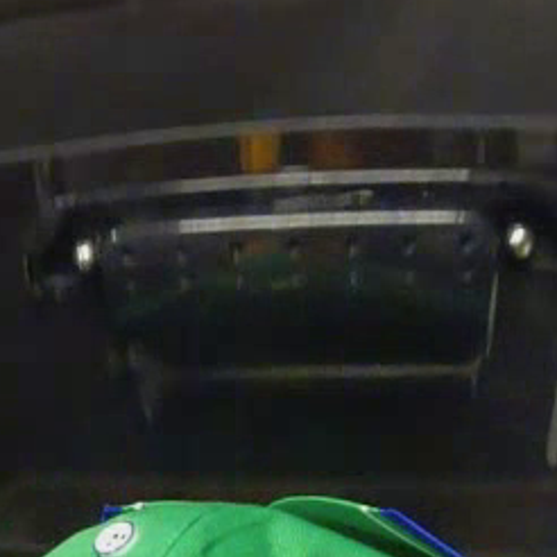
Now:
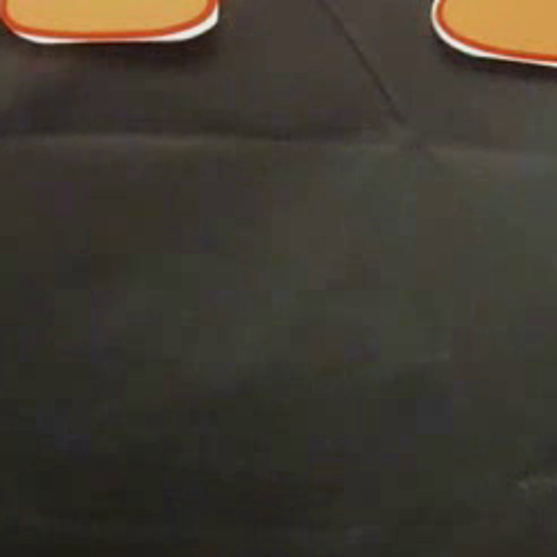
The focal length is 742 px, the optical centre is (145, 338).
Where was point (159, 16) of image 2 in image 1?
out of view
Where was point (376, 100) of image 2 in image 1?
out of view
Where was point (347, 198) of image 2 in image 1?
[425, 22]
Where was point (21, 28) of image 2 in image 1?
out of view
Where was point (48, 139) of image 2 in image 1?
out of view
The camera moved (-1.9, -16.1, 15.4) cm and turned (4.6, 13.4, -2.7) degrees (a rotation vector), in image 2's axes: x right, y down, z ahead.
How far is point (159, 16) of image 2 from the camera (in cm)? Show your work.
Same point in image 1: out of view, so can't triangulate
Estimated depth ≈ 47.1 cm
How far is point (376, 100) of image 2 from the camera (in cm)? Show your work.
Same point in image 1: out of view, so can't triangulate
Estimated depth ≈ 48.3 cm
